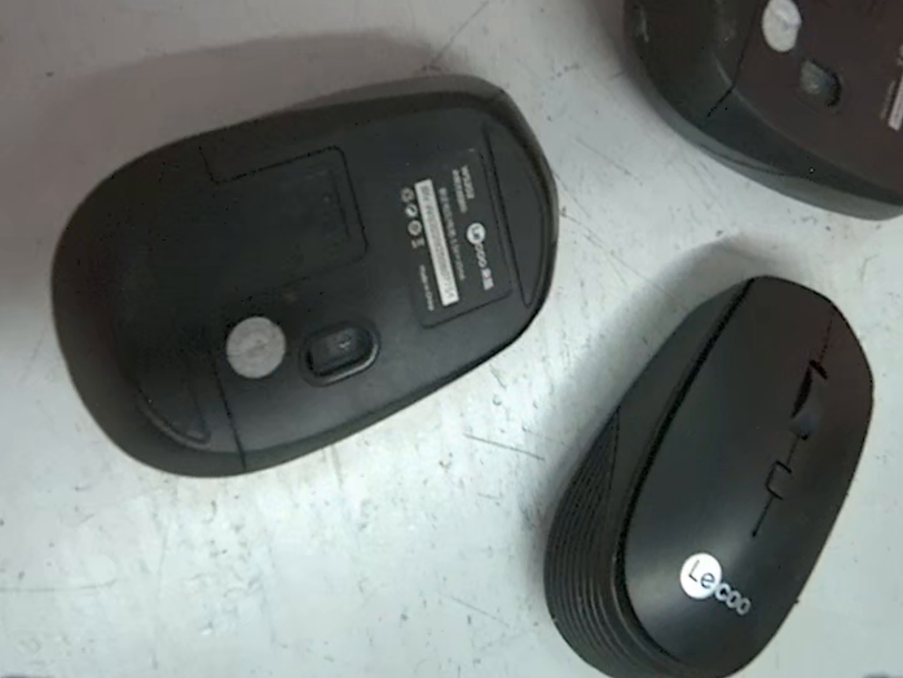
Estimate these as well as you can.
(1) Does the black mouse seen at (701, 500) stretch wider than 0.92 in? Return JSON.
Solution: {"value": true}
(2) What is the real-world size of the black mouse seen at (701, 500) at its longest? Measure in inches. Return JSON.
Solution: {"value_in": 3.7}
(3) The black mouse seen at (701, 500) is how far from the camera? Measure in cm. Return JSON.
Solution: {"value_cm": 18.8}
